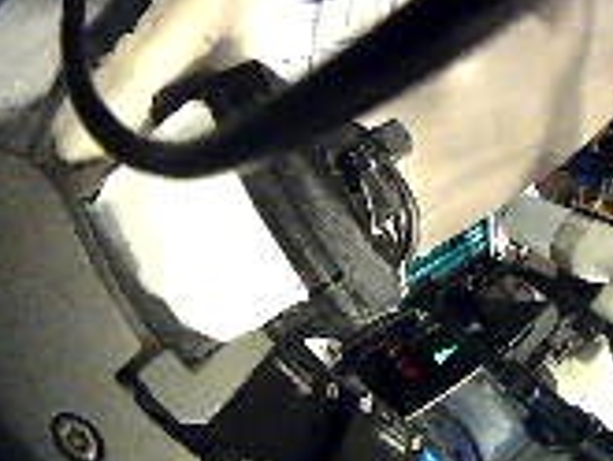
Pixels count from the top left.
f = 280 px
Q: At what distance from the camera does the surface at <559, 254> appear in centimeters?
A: Approx. 32.4 centimeters.
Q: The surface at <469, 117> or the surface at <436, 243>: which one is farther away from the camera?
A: The surface at <436, 243>.
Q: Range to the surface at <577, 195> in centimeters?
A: Approx. 168.8 centimeters.
